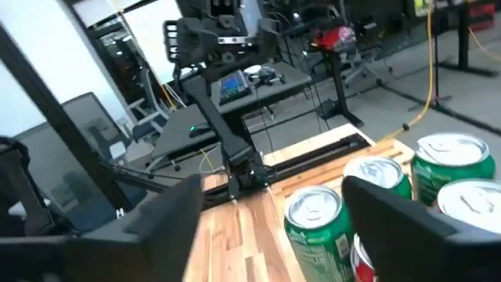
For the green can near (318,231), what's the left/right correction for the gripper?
0.045 m to the right.

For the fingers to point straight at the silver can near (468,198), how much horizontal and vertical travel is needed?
0.151 m to the right, 0.053 m down.

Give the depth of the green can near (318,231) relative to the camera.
0.221 m.

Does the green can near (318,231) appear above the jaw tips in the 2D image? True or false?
False.

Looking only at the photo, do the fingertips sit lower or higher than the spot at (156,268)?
Higher.

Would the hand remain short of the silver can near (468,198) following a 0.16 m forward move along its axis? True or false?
False.

